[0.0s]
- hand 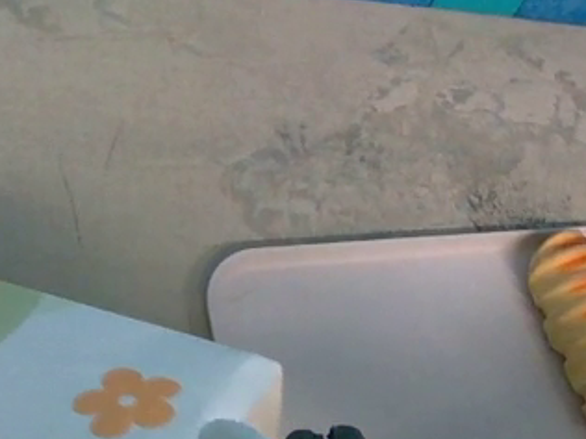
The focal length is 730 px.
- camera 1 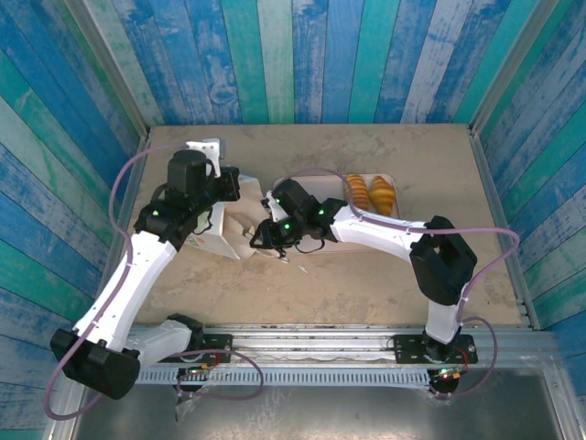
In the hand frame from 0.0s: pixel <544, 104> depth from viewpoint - 23.9in
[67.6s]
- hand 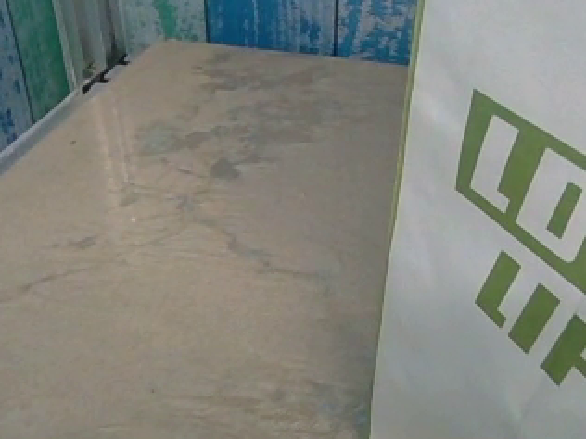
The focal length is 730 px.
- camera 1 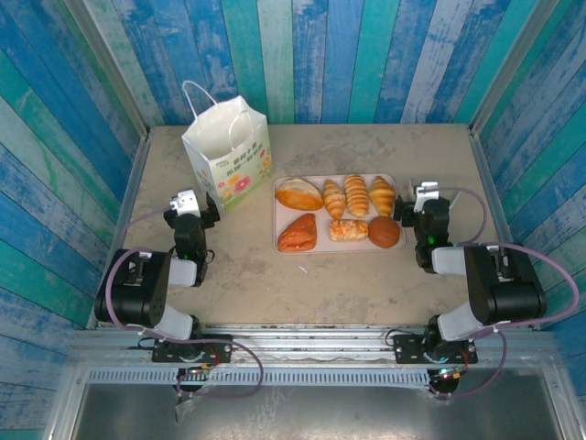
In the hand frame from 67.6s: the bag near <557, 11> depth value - 4.6in
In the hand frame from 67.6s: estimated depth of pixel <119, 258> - 12.5in
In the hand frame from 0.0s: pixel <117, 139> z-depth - 18.3in
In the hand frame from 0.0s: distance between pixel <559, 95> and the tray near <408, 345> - 11.9in
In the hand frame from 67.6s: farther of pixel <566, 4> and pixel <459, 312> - pixel <459, 312>
